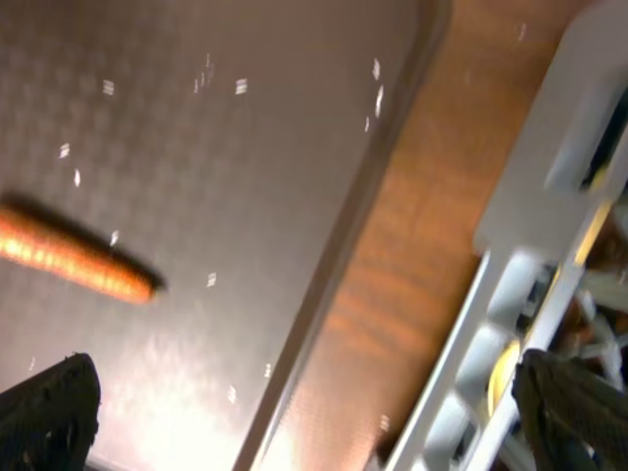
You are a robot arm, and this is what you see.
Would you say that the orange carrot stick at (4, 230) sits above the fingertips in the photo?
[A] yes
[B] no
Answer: A
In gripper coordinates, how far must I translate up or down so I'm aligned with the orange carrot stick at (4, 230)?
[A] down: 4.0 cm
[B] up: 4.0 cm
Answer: A
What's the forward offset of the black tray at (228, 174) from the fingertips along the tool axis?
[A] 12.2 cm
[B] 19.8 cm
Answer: B
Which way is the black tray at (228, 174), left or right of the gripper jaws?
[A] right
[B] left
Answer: B
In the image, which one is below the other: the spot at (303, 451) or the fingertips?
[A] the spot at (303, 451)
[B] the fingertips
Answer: A
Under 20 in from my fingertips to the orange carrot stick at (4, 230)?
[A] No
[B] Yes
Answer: B
